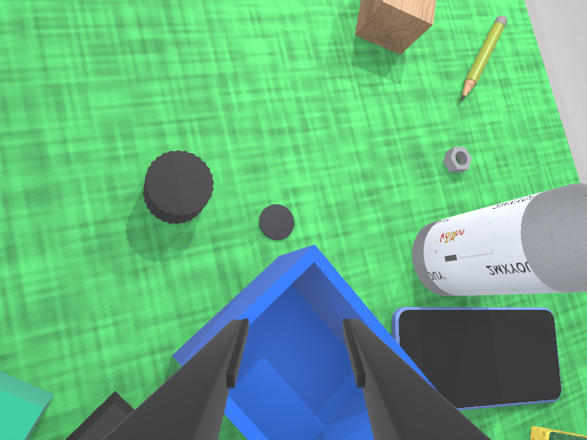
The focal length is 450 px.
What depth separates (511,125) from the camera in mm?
418

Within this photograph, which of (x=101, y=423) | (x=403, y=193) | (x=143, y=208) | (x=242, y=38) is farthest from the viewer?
(x=403, y=193)

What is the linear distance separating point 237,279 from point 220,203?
0.173 feet

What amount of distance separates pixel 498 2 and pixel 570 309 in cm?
29.9

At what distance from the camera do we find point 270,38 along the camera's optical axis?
347 millimetres

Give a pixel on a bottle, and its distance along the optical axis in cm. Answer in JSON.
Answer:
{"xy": [508, 247], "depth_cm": 26.6}

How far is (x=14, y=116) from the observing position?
27.6cm

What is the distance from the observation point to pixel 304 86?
0.350 m

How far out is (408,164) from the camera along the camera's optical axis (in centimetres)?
37.1

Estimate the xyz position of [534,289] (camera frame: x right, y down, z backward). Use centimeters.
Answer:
(14.4, 4.1, -27.0)

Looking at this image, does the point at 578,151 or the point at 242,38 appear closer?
the point at 242,38

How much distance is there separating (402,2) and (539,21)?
5.301 ft

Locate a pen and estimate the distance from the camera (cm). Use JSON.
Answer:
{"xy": [483, 55], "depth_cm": 40.8}

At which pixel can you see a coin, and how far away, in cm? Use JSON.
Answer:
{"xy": [276, 222], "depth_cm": 32.0}

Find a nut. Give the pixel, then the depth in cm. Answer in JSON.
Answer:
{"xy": [461, 158], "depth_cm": 38.6}

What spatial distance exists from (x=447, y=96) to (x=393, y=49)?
0.064 meters

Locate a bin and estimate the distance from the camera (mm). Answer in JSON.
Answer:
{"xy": [296, 353], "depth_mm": 308}

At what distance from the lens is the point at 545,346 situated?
0.375 metres

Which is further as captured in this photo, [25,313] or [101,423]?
[25,313]

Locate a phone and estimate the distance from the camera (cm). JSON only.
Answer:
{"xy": [482, 353], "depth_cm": 35.3}

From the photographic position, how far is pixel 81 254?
0.904 ft

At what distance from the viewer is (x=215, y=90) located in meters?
0.324

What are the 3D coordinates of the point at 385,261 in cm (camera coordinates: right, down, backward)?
(7.1, 3.2, -34.7)
